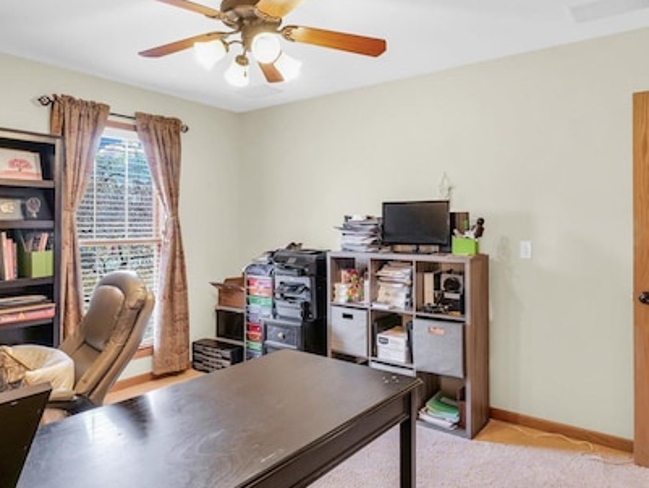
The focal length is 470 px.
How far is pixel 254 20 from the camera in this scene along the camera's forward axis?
2.05m

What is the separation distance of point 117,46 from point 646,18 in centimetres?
319

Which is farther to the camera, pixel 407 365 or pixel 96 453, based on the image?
pixel 407 365

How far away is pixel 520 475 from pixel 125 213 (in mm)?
3473

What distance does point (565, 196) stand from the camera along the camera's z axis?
2983mm

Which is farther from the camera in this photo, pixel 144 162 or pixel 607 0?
pixel 144 162

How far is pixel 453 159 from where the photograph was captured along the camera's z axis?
344cm

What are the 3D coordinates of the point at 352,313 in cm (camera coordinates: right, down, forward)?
(21, 51, 356)

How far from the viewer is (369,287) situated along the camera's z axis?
346 cm

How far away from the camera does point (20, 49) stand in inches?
123

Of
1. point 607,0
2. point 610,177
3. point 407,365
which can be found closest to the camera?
point 607,0

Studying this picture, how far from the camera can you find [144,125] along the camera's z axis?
13.0 feet

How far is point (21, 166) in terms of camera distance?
3.12 metres

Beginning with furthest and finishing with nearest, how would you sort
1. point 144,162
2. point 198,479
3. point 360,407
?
point 144,162 → point 360,407 → point 198,479

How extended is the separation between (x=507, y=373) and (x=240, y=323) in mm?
2447

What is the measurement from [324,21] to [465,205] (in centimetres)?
162

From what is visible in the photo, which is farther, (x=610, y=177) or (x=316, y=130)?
(x=316, y=130)

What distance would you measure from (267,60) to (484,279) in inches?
82.5

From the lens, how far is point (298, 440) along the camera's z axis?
138cm

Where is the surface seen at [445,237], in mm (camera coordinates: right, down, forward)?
(841, -49, 3239)

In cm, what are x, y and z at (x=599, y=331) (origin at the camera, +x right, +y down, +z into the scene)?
(171, 54, 291)

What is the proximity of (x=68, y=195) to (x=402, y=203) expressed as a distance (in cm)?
244

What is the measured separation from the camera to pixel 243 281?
4491 mm
